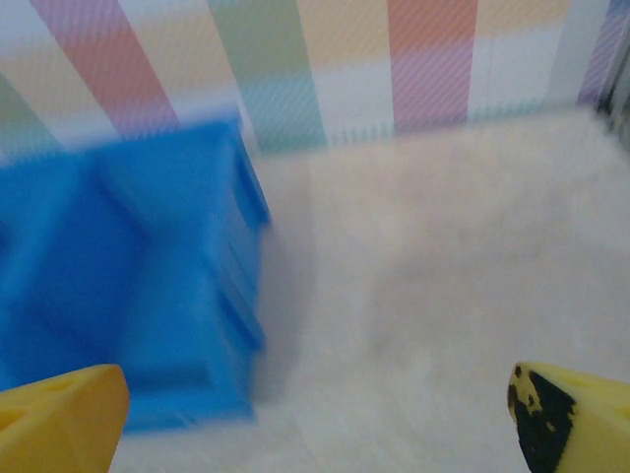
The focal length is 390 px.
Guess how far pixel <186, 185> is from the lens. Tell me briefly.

39.4 cm or so.

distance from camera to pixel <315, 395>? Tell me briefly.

Around 28.0 cm.

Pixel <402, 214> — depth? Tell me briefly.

Maybe 37.2 cm.

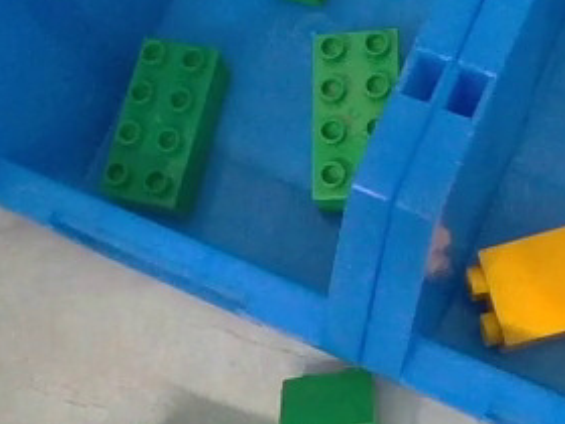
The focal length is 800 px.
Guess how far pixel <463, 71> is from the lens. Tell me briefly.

18.9 cm or so.

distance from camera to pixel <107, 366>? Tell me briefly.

Around 30.5 cm.

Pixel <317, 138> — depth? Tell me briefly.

Maybe 28.7 cm.

